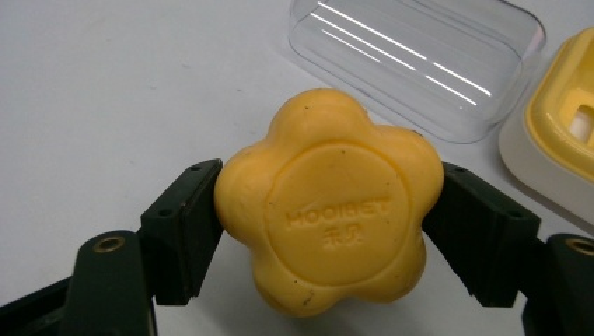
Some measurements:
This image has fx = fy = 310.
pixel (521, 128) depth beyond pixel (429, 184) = 2.0in
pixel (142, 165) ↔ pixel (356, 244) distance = 4.5in
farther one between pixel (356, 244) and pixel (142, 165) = pixel (142, 165)
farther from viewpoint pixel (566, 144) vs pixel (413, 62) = pixel (413, 62)
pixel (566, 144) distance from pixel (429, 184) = 3.2in
